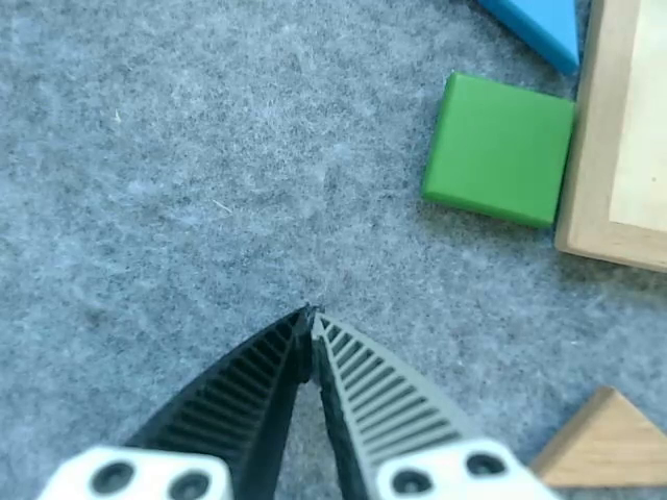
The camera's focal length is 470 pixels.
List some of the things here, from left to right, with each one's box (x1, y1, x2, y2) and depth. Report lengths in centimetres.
1. green square block: [422, 73, 574, 227], 12.6 cm
2. blue triangle block: [478, 0, 579, 74], 12.8 cm
3. wooden triangle block: [532, 388, 667, 488], 12.0 cm

